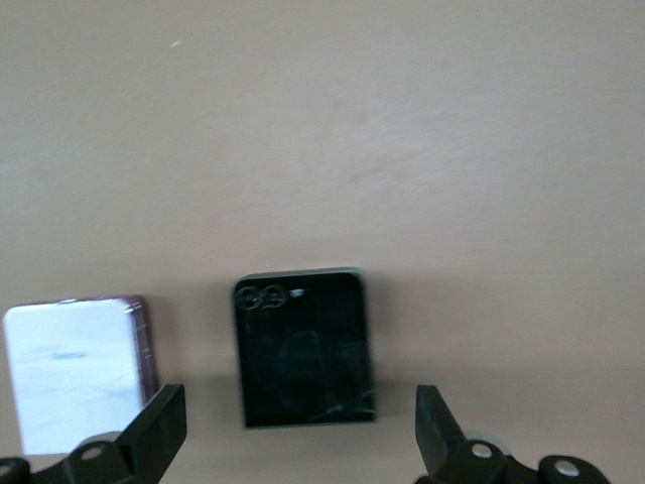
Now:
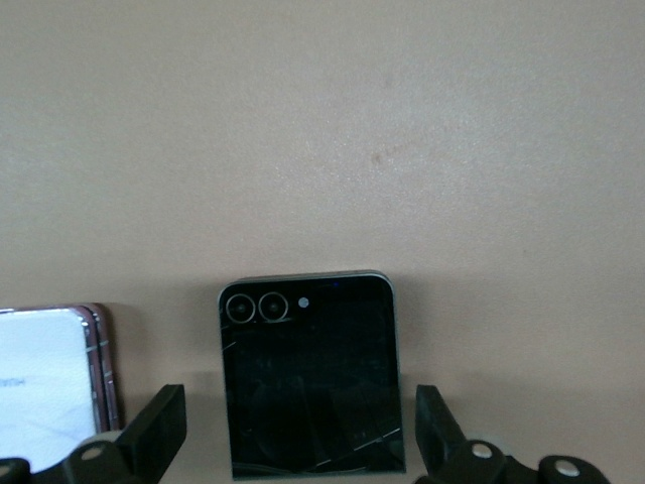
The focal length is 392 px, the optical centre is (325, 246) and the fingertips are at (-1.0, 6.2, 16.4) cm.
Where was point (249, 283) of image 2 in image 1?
[254, 279]
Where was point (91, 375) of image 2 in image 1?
[134, 350]
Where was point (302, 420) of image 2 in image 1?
[298, 384]
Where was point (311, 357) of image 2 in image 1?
[303, 335]
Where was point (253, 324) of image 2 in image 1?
[259, 310]
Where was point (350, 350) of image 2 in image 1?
[333, 330]
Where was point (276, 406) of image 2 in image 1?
[278, 373]
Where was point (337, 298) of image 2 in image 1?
[322, 290]
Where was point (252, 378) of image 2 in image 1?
[260, 352]
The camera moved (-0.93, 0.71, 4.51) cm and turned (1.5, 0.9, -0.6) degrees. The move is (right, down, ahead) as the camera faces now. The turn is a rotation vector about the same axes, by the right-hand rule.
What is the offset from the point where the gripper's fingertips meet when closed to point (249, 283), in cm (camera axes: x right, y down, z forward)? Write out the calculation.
Same point in image 1: (254, 279)
Lens distortion: small
With the camera's turn undone = (254, 279) rotated by (-1.5, -0.9, 0.6) degrees = (247, 289)
Shift in y = 289 − 283 = 6 px, too small to triangulate
Estimated depth ≈ 15.4 cm
Right of the camera = (x − centre x) × depth / focal length = (249 − 325) × 15.4 / 392 = -3.0 cm
Down from the camera = (y − centre y) × depth / focal length = (283 − 246) × 15.4 / 392 = 1.5 cm
From the fingertips = (right, down, depth) − fingertips = (-3.0, 1.5, 15.4) − (-1.0, 6.2, 16.4) = (-2.0, -4.7, -1.0) cm
Between the fingers? no
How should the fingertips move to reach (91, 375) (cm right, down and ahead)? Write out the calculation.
Same point in image 1: (134, 350)
Lens distortion: small
With the camera's turn undone = (134, 350) rotated by (-1.5, -0.9, 0.6) degrees = (124, 360)
Shift in x = 124 − 91 = 33 px
Pixels from centre = 124 − 325 = -201 px
Depth = (focal length × move right − pixels from centre × move ahead) / shift = (392 × (-0.93) − (-201) × 4.51) / 33 = (-364.56 − (-906.51)) / 33 = 541.95 / 33 = 16.4 cm
Right of the camera ≈ -9.9 cm
Down from the camera ≈ 5.5 cm
From the fingertips = (right, down, depth) − fingertips = (-9.9, 5.5, 16.4) − (-1.0, 6.2, 16.4) = (-8.9, -0.7, 0.0) cm
Between the fingers? no
